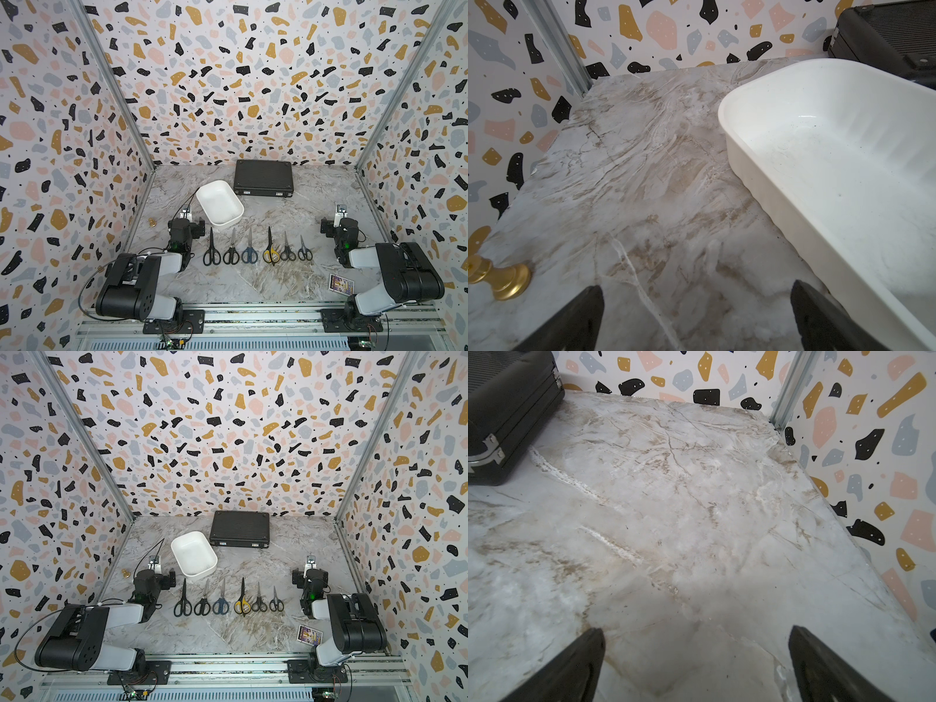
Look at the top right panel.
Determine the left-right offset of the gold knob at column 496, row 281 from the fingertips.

Left: 0.160 metres

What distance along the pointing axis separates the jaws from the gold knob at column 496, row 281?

Around 0.043 metres

